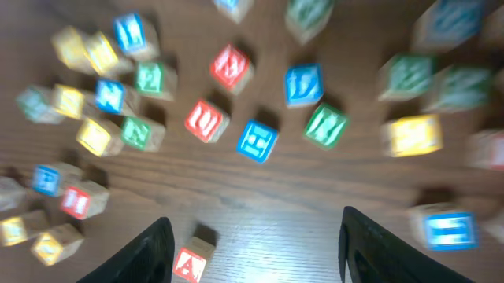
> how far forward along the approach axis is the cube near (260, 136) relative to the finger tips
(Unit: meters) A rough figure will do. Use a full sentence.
Moving straight along its axis, the tool tip reaches the level of the cube near (260, 136) after 0.15 meters.
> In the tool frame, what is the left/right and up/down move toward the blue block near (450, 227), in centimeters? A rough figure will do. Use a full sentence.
Aligning the claw with the blue block near (450, 227) in the gripper's frame takes 17 centimeters to the right and 8 centimeters down.
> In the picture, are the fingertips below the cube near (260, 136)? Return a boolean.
True.
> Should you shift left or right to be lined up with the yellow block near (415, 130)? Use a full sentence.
In this image, the yellow block near (415, 130) sits on the gripper's right.
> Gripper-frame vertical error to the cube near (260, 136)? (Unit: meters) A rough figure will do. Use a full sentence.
The gripper's vertical error to the cube near (260, 136), expressed in its own frame, is 0.03 meters down.
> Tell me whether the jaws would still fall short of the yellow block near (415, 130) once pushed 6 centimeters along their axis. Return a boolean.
true
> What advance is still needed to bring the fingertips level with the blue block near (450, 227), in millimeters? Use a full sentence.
Along where the gripper points, the separation between its tips and the blue block near (450, 227) is 92 millimeters.
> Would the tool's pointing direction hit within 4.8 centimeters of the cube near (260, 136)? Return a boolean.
true
